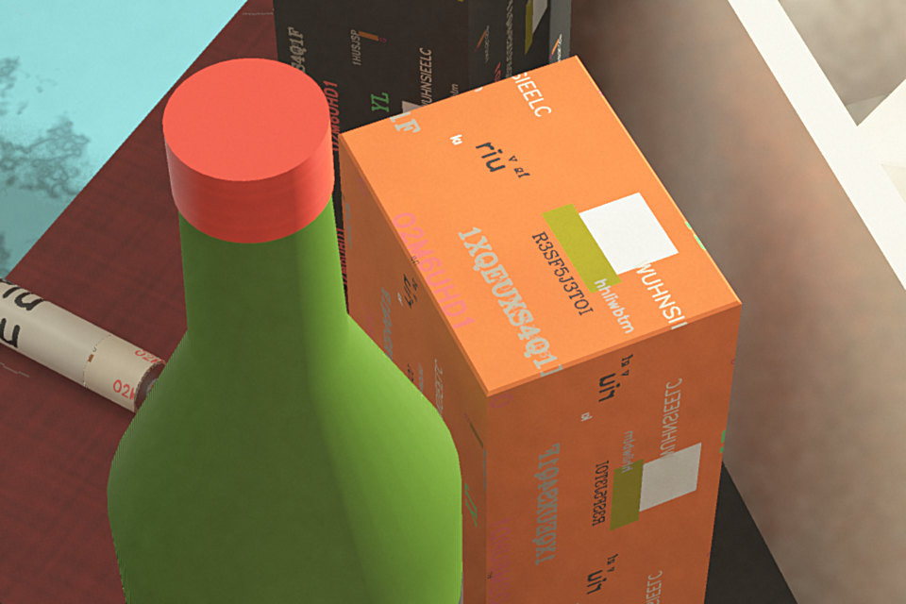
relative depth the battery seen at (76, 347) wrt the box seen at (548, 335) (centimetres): 18.9
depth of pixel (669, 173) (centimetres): 75.3
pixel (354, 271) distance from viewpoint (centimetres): 67.8
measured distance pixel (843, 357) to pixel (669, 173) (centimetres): 11.5
